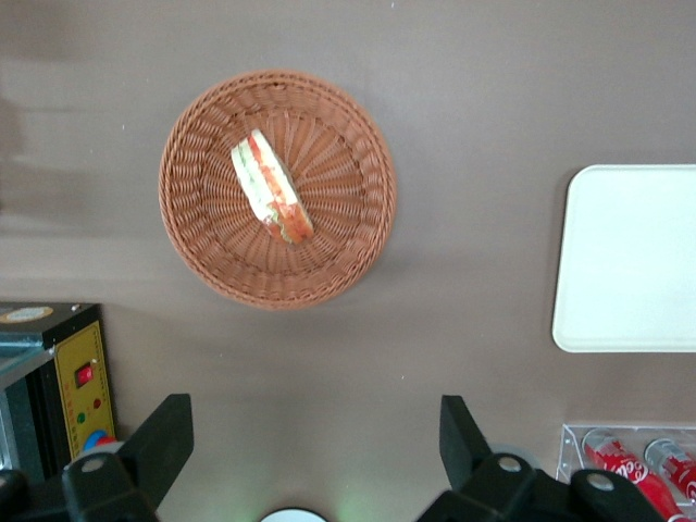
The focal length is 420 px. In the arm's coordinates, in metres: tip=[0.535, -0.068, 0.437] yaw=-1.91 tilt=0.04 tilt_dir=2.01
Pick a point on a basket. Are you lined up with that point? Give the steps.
Basket: at (349, 234)
Where the gripper would land: (348, 246)
Gap right in the image: about 0.001 m
Gap up in the image: about 0.015 m
Image right, in the arm's axes = (cos(yaw), sin(yaw)) = (cos(-1.91), sin(-1.91)) = (-0.333, -0.943)
Image up, in the arm's axes = (-sin(yaw), cos(yaw)) = (0.943, -0.333)
Move = gap right * image right + gap up * image up = 0.001 * (-0.333, -0.943) + 0.015 * (0.943, -0.333) = (0.014, -0.006) m
Target = tip + move = (0.535, -0.068) + (0.014, -0.006) = (0.549, -0.074) m
Length of the move = sqrt(0.014^2 + (-0.006)^2) = 0.015 m
Lined up (within 0.02 m)? 0.015 < 0.02, so yes
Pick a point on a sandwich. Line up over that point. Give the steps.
Sandwich: at (271, 187)
Where the gripper would land: (348, 246)
Gap right in the image: about -0.083 m
Gap up in the image: about 0.079 m
Image right, in the arm's axes = (cos(yaw), sin(yaw)) = (cos(-1.91), sin(-1.91)) = (-0.333, -0.943)
Image up, in the arm's axes = (-sin(yaw), cos(yaw)) = (0.943, -0.333)
Move = gap right * image right + gap up * image up = -0.083 * (-0.333, -0.943) + 0.079 * (0.943, -0.333) = (0.102, 0.052) m
Target = tip + move = (0.535, -0.068) + (0.102, 0.052) = (0.637, -0.016) m
Length of the move = sqrt(0.102^2 + 0.052^2) = 0.114 m
Lined up before moving (within 0.02 m)? 0.114 >= 0.02, so no
